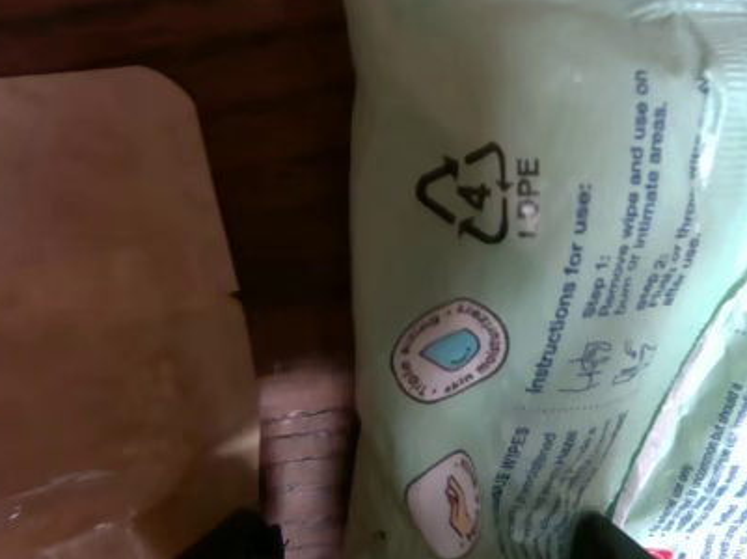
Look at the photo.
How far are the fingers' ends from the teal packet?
about 6.5 centimetres
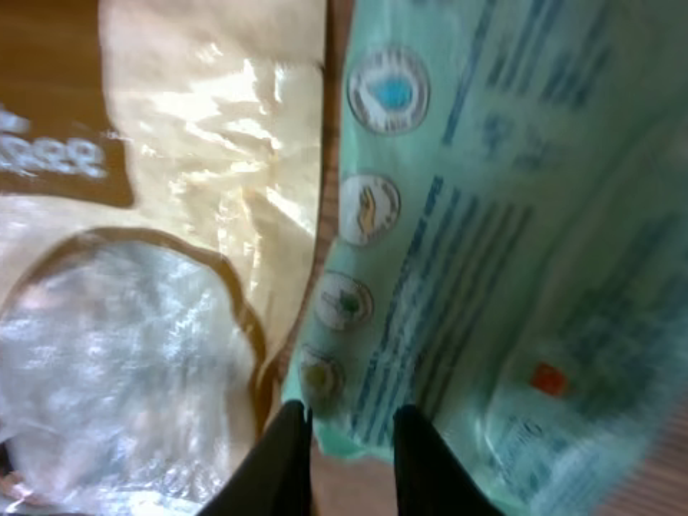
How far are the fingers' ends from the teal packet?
about 5.4 centimetres
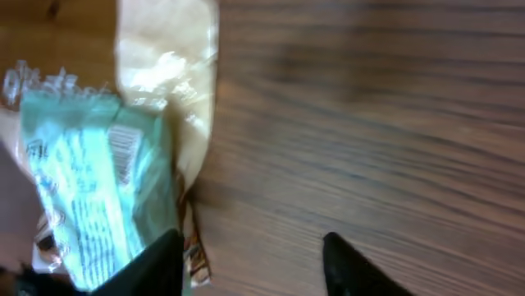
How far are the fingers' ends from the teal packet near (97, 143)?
about 8.3 centimetres
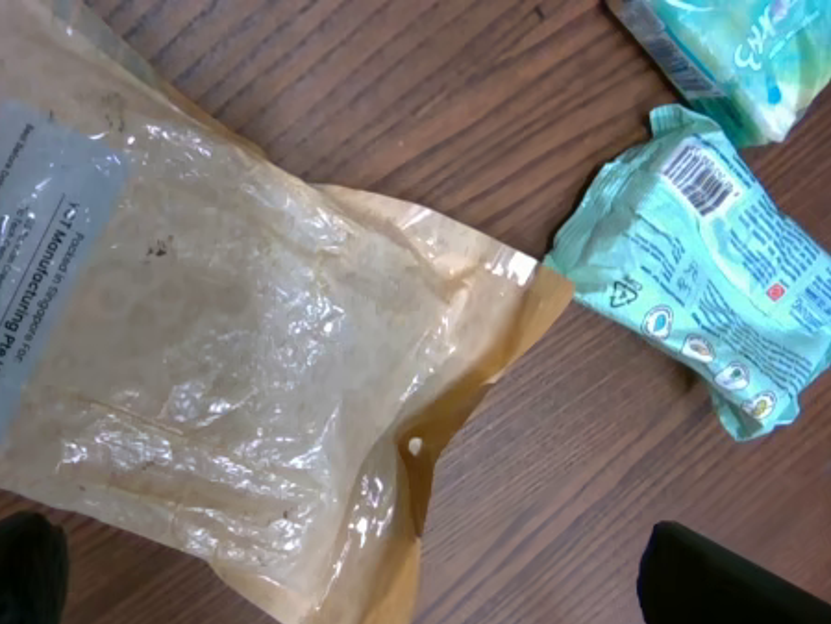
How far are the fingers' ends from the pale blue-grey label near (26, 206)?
about 10.9 centimetres
